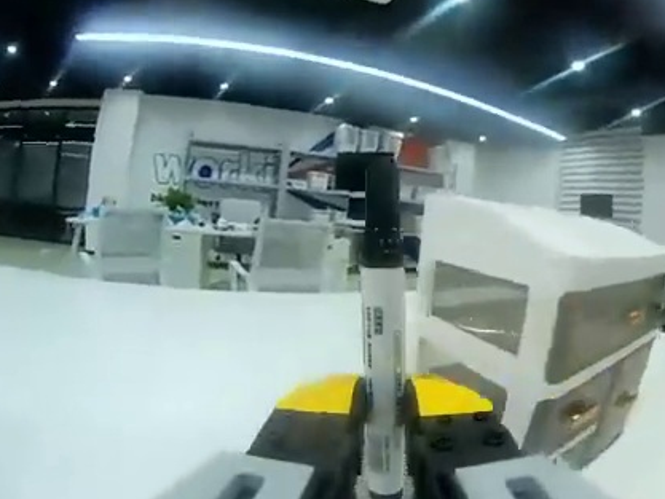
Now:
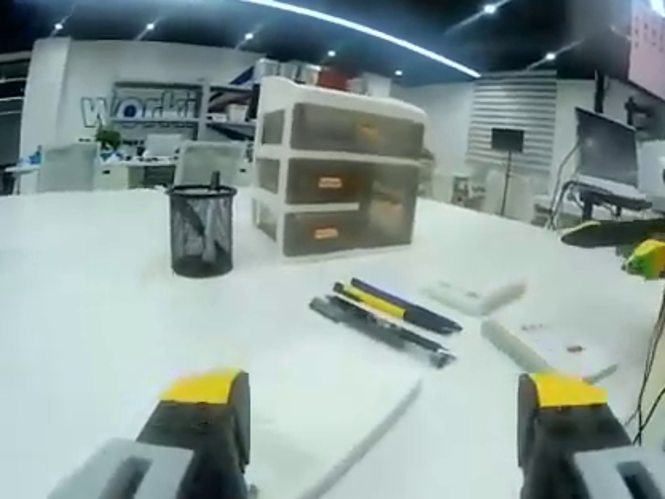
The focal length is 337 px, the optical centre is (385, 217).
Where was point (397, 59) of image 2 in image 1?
[481, 124]
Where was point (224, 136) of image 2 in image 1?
[305, 204]
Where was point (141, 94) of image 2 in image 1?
[216, 155]
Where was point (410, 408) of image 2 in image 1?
out of view
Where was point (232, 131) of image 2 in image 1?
[313, 199]
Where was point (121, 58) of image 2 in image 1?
[196, 116]
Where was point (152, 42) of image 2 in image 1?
[227, 102]
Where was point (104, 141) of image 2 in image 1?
[175, 204]
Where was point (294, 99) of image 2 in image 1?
[558, 282]
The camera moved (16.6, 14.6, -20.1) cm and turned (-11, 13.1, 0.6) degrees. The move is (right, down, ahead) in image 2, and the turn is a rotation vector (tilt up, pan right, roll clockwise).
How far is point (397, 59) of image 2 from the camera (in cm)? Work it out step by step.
Match in image 1: (481, 124)
Lens distortion: too large to triangulate
Depth by eye ~ 543.1 cm
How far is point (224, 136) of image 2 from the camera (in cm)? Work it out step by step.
Match in image 1: (305, 204)
Lens distortion: too large to triangulate
Depth by eye ~ 463.9 cm
